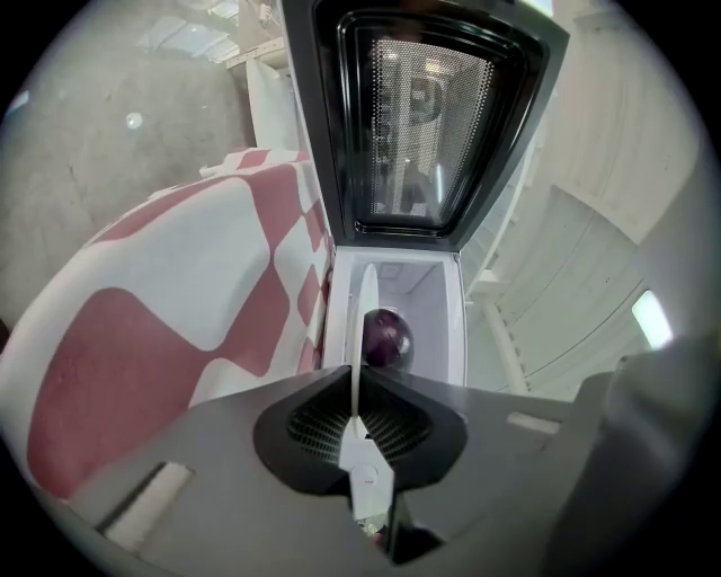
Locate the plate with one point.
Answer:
[368,298]

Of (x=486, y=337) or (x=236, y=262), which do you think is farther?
(x=486, y=337)

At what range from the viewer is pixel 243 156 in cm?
30.1

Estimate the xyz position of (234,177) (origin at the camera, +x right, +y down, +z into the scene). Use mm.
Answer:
(-74, -63, 80)

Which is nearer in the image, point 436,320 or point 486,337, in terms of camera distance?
point 436,320

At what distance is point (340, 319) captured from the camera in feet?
0.90

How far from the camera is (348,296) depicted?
0.29 metres

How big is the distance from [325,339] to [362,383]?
18.3 cm

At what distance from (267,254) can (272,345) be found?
8.2 cm

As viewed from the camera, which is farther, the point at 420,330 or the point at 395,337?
the point at 420,330

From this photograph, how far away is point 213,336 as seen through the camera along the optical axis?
76 mm

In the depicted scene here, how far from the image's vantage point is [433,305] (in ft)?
1.10

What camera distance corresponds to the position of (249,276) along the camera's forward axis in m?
0.11

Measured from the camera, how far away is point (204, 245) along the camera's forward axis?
0.221 ft

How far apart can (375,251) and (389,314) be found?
0.20 metres

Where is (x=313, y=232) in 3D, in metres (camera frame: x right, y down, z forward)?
(-0.063, -0.070, 0.234)

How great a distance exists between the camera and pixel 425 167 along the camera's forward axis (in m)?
0.17

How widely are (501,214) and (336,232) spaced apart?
1405mm
